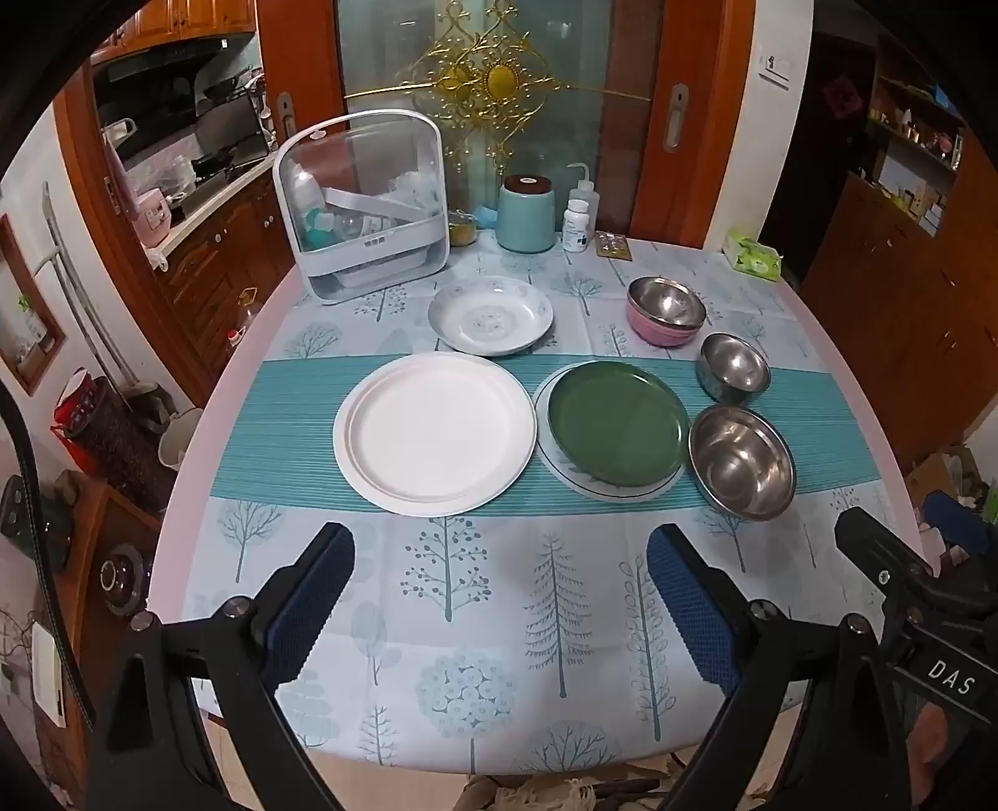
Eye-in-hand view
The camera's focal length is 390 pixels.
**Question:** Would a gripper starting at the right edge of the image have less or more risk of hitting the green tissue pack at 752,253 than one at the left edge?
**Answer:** More

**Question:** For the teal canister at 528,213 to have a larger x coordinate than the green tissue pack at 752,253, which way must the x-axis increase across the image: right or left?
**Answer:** Left

